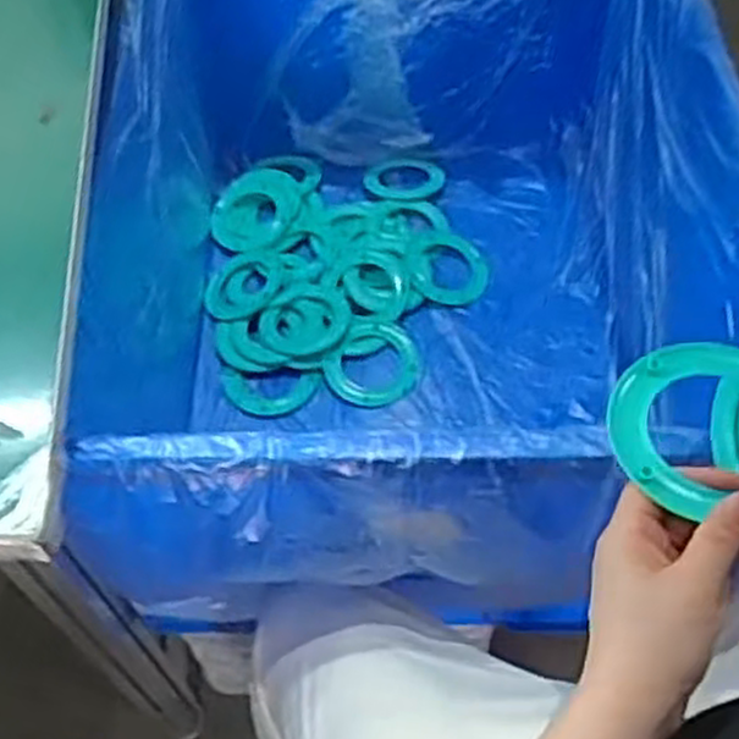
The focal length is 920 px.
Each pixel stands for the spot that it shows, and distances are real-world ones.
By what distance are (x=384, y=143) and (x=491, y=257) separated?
225 mm

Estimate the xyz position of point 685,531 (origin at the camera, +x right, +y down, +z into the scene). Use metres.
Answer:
(0.154, 0.079, 0.455)

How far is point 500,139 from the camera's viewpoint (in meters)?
1.264

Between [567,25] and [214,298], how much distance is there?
21.82 inches

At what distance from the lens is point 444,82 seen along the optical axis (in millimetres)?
1200

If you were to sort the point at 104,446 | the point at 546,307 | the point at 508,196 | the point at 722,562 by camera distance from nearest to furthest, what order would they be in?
1. the point at 722,562
2. the point at 104,446
3. the point at 546,307
4. the point at 508,196

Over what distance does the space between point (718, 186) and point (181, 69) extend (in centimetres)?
58.5

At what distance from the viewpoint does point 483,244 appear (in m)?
1.194

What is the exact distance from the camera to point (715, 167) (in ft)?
2.709

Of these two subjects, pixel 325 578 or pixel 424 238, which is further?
pixel 424 238

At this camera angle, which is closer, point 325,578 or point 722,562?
point 722,562

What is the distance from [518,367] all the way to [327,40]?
0.463 m

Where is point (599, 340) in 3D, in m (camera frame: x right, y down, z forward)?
(0.269, -0.035, 1.089)

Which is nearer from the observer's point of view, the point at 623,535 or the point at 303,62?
the point at 623,535

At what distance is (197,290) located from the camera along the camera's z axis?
1.119m

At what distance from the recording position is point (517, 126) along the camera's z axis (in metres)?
1.245

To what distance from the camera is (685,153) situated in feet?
2.907

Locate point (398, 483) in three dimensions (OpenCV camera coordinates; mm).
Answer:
(19, 72, 593)

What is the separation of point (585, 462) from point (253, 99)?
0.759m

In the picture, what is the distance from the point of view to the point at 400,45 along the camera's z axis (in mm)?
1142

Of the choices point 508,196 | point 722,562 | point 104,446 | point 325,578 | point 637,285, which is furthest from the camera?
point 508,196

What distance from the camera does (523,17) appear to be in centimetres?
114.1

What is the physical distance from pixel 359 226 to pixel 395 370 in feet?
0.717
